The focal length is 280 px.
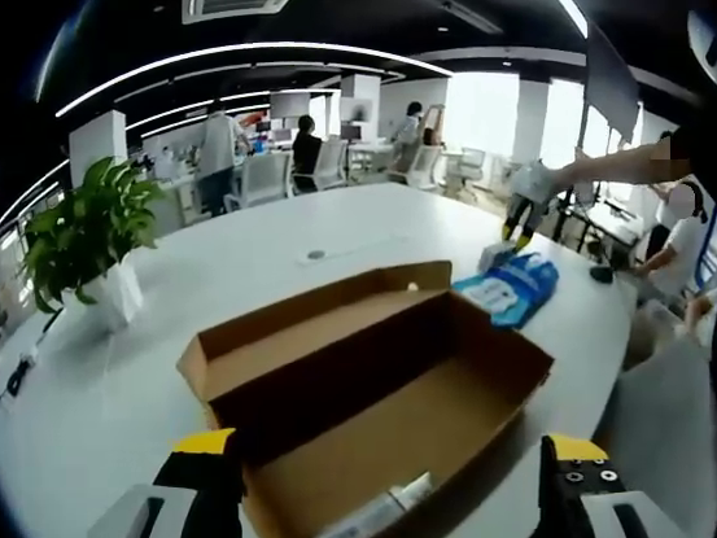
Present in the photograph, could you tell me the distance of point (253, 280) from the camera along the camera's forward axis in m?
0.529

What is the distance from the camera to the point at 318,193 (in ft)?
3.734

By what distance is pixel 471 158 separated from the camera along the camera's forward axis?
155.36 inches

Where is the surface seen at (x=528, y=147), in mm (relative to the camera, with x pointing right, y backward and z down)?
(2717, -3622, -2175)

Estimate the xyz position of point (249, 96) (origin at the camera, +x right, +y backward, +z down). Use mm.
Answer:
(-2836, -5521, -4413)

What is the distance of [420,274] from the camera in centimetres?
37.2

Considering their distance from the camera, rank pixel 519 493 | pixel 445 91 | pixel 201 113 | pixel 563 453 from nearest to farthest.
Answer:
1. pixel 563 453
2. pixel 519 493
3. pixel 445 91
4. pixel 201 113

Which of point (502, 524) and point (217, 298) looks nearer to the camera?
point (502, 524)

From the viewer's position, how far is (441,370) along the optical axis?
316mm

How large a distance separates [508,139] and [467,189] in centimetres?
124.6

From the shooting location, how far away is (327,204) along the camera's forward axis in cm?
99.2

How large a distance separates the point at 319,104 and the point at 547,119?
5131 mm

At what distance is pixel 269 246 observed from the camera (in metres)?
0.668

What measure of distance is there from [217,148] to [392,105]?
15.644ft

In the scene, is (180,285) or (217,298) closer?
(217,298)

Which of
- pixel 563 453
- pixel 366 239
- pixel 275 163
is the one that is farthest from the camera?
pixel 275 163

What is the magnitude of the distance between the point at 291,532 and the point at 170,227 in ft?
10.696

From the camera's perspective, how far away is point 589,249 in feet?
5.500

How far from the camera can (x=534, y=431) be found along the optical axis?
0.728 feet

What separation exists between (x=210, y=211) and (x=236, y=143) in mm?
755

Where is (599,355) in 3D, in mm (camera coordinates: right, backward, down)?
(398, -305, 130)

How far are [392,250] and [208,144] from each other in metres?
2.480
